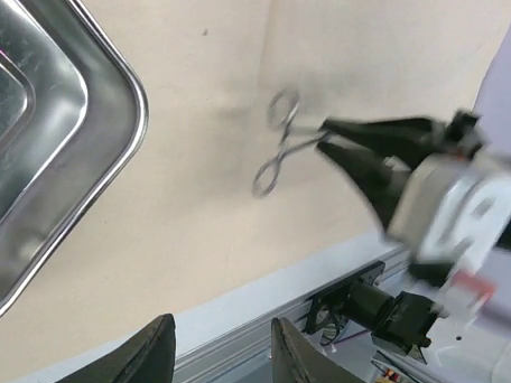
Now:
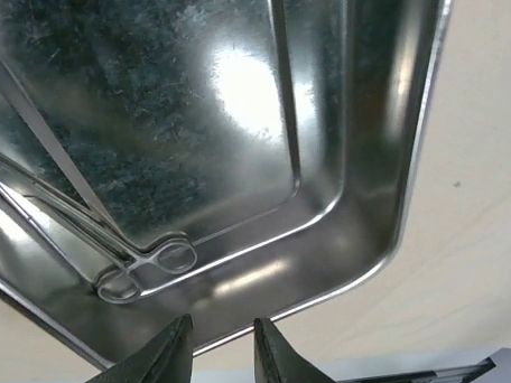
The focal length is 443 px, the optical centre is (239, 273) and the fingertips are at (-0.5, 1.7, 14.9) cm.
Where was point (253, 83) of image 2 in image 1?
out of view
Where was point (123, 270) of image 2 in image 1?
out of view
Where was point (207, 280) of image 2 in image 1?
[18, 221]
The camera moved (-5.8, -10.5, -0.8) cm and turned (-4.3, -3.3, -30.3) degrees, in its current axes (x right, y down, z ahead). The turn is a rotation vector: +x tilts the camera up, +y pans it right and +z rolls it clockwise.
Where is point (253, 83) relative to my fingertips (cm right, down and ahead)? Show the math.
In image 1: out of view, so can't triangulate
Depth by eye ≈ 16.6 cm
Right of the camera = (x - centre x) · depth / focal length = (253 - 239) · 16.6 / 443 = 0.5 cm
Down from the camera = (y - centre y) · depth / focal length = (83 - 273) · 16.6 / 443 = -7.1 cm
Offset = (right, down, depth) - fingertips = (0.5, -7.1, 16.6) - (-0.5, 1.7, 14.9) = (1.0, -8.8, 1.7) cm
Would the fingertips close on that exact spot? no
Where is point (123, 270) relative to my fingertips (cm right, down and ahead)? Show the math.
In image 1: out of view, so can't triangulate
Depth by eye ≈ 22.3 cm
Right of the camera = (x - centre x) · depth / focal length = (123 - 239) · 22.3 / 443 = -5.8 cm
Down from the camera = (y - centre y) · depth / focal length = (270 - 273) · 22.3 / 443 = -0.2 cm
Offset = (right, down, depth) - fingertips = (-5.8, -0.2, 22.3) - (-0.5, 1.7, 14.9) = (-5.3, -1.9, 7.4) cm
Would the fingertips close on that exact spot? no
